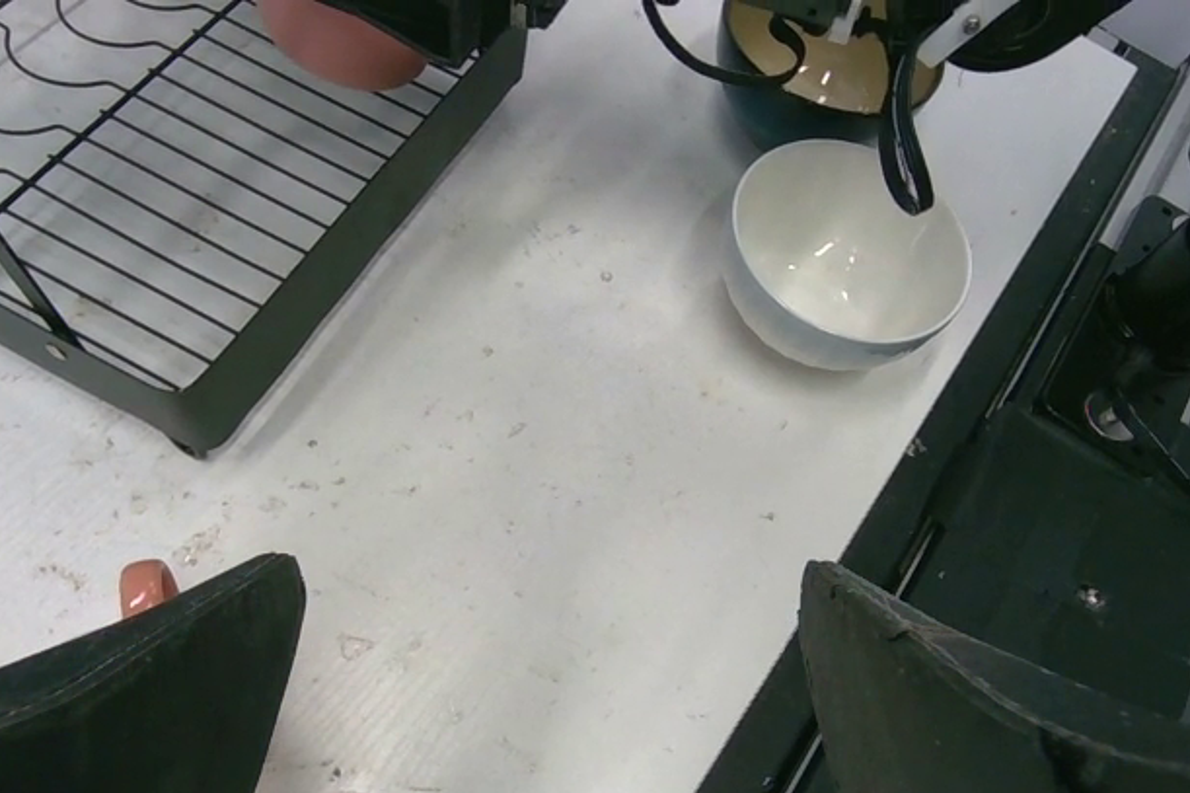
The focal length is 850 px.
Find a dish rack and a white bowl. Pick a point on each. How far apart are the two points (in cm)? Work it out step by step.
Dish rack: at (74, 160), depth ≈ 42.2 cm
White bowl: at (848, 273), depth ≈ 43.5 cm
Offset in the image plane ≈ 39.8 cm
Depth offset = 43.5 - 42.2 = 1.3 cm
Distance = √(offset in the image plane² + depth offset²) = √(39.8² + 1.3²) = 39.8 cm
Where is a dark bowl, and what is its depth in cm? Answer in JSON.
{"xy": [826, 106], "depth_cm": 42.1}
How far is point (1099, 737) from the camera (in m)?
0.071
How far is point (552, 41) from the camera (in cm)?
50.8
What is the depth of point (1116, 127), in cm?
55.6
